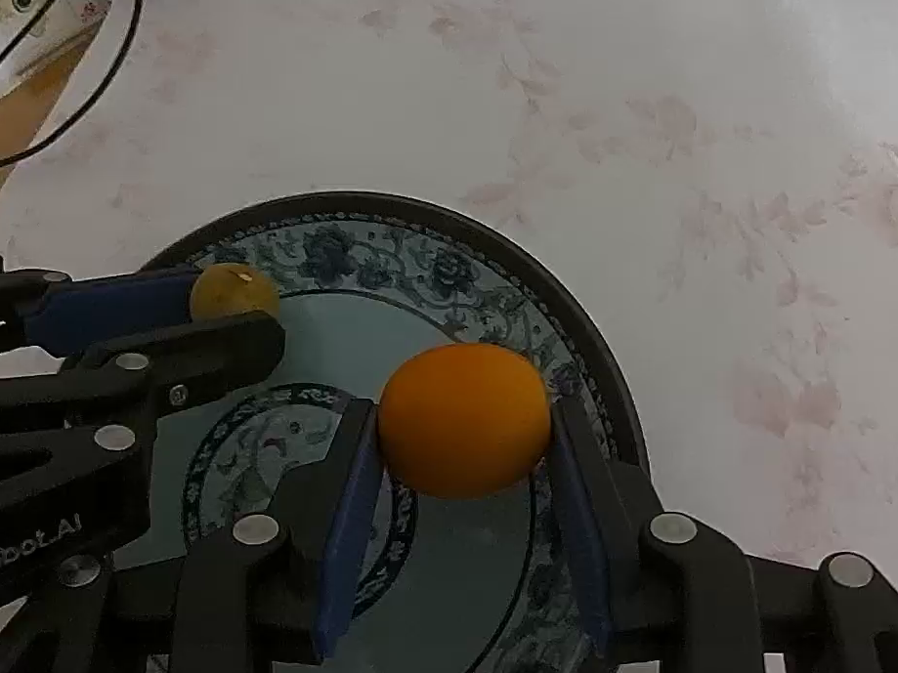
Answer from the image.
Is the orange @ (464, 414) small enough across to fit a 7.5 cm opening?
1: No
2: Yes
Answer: 2: Yes
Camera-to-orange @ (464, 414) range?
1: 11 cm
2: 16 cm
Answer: 1: 11 cm
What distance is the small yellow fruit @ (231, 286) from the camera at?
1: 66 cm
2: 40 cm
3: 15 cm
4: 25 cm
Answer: 3: 15 cm
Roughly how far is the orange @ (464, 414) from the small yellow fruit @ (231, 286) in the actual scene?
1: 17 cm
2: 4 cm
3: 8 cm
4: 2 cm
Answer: 3: 8 cm
